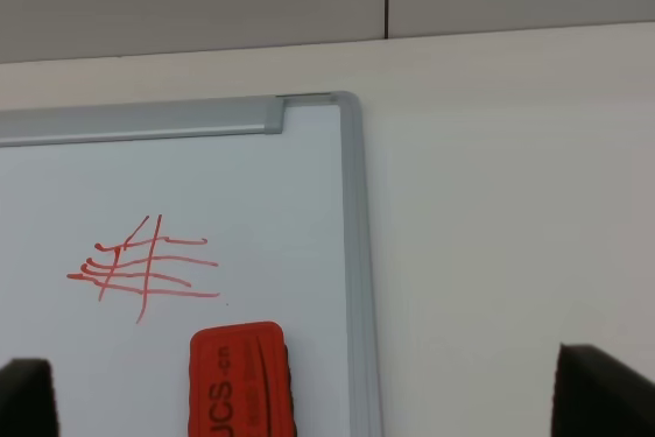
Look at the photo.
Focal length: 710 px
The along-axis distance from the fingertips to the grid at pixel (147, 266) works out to 353 millimeters.
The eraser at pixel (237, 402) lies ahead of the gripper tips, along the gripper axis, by 223 millimeters.
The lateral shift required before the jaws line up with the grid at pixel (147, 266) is 89 millimeters to the left.
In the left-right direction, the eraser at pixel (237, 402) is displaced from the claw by 22 millimeters to the left.
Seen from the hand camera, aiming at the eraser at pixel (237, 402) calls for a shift down.
